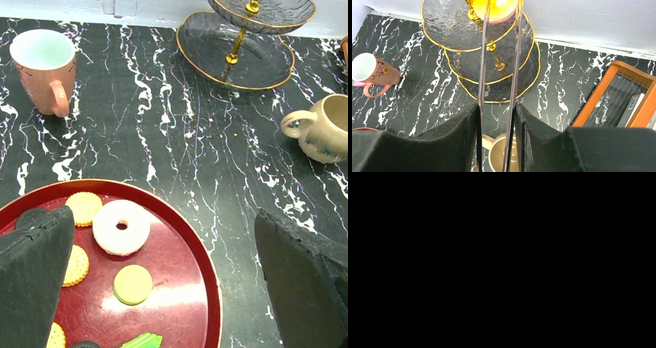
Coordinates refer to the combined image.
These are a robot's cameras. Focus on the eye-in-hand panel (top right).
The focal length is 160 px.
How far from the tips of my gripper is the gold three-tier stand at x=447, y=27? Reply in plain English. Right now, the gold three-tier stand at x=447, y=27 is 16.2 centimeters from the gripper tips.
